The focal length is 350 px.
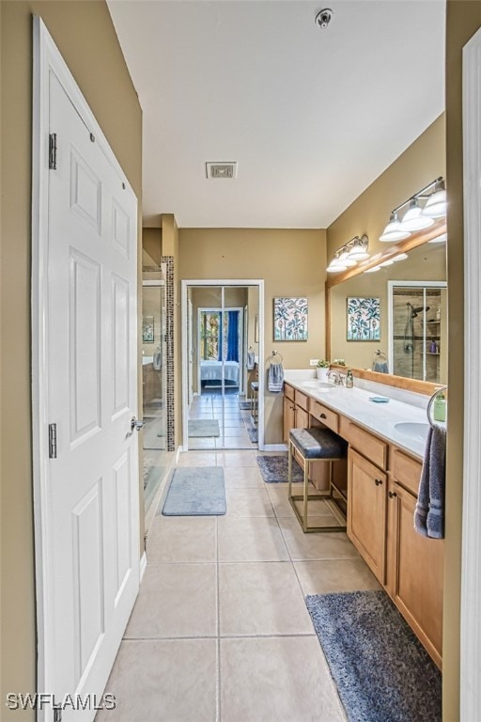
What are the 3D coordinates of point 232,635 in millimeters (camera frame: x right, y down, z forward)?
(-36, 1230, 1552)

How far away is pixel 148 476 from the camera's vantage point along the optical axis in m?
2.81

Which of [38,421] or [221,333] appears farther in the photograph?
[221,333]

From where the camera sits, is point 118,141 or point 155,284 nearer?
point 118,141

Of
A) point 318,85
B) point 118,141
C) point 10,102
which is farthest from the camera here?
point 318,85

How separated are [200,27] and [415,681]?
2.83 m

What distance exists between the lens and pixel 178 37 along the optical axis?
1.57 m

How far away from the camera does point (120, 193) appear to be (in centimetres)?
152

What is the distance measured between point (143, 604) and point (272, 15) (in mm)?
2755

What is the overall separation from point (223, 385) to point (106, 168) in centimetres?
321

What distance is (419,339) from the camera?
2459 millimetres

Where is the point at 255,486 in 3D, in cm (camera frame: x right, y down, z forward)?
(13, 115, 316)

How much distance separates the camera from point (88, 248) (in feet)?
3.79

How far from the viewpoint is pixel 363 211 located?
3.23 metres

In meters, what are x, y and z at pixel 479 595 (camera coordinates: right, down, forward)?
(0.60, 0.59, 0.87)

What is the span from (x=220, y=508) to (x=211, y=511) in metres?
0.08

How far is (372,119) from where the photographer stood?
84.7 inches

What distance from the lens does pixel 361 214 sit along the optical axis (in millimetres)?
3270

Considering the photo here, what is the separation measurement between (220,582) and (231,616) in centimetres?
25

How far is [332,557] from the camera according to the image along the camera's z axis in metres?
2.12

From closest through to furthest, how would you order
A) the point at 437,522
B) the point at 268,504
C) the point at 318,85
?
the point at 437,522 → the point at 318,85 → the point at 268,504

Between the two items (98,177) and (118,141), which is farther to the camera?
(118,141)

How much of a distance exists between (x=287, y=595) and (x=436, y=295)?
196 centimetres
